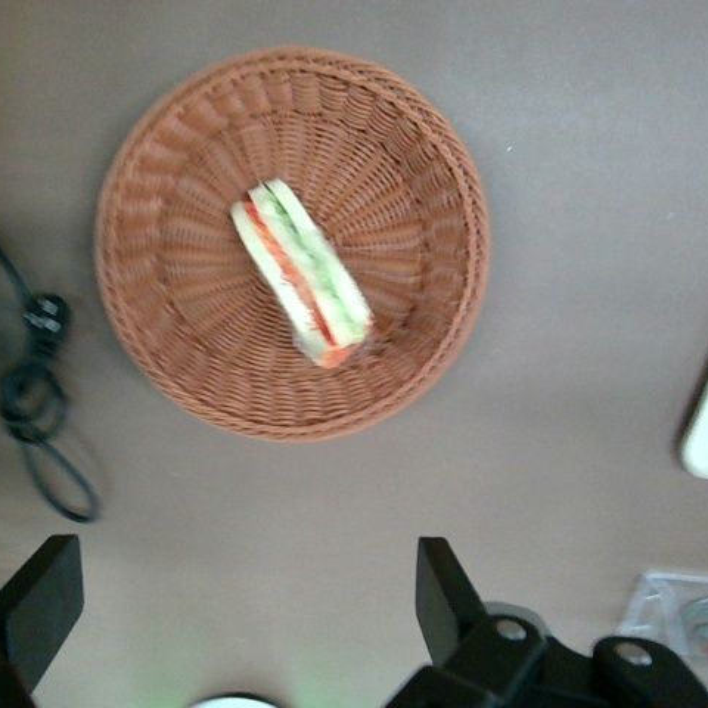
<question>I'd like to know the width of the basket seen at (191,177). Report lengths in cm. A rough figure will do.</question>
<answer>approximately 29 cm</answer>
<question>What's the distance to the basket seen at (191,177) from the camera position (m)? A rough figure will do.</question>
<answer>approximately 0.45 m</answer>
